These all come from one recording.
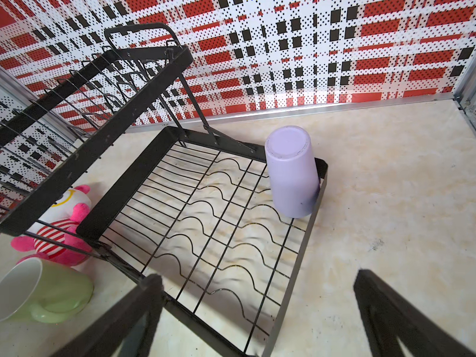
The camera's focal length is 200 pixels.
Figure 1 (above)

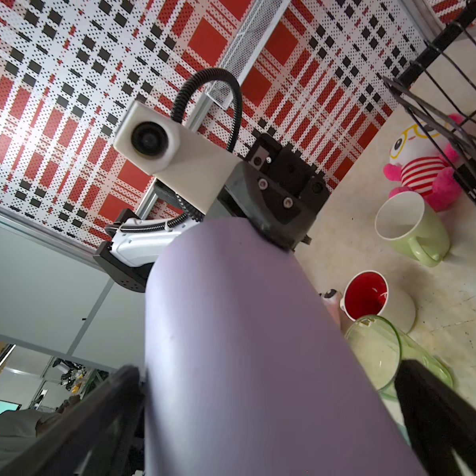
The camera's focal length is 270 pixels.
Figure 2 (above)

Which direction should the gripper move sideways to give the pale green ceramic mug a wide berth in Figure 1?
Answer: right
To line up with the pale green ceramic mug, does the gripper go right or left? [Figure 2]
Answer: right
